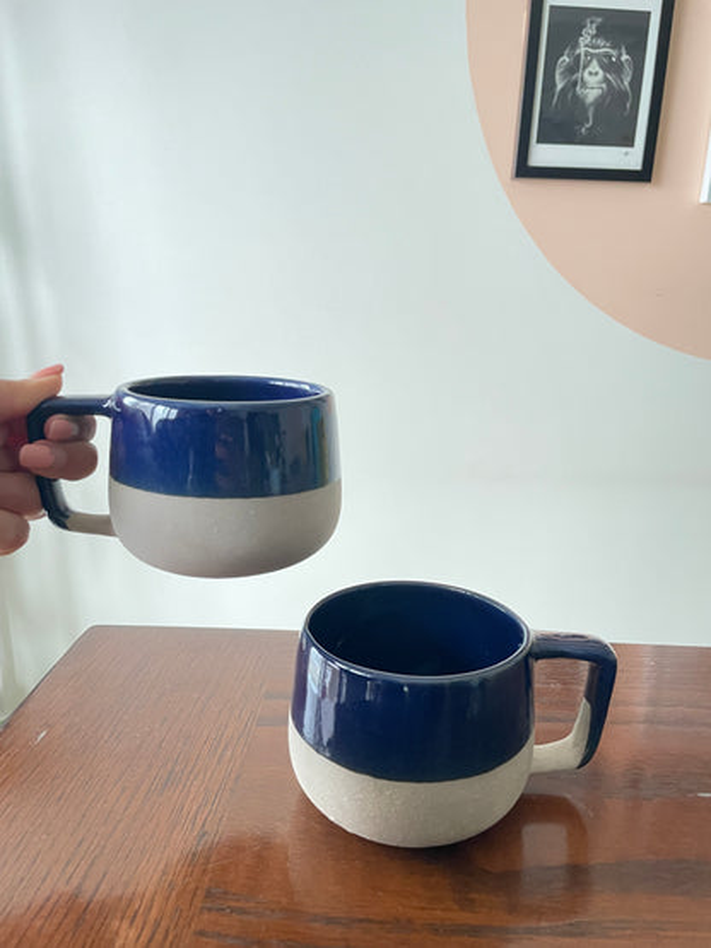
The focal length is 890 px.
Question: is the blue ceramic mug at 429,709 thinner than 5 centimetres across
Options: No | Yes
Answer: No

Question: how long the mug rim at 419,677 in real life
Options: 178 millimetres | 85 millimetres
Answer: 85 millimetres

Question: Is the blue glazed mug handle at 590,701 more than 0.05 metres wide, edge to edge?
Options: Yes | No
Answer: No

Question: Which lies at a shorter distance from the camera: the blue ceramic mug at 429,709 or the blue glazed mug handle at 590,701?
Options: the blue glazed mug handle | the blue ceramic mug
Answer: the blue ceramic mug

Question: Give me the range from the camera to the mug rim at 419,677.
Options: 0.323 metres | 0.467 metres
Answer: 0.323 metres

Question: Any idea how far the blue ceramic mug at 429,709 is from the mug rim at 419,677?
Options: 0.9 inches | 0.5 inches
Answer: 0.5 inches

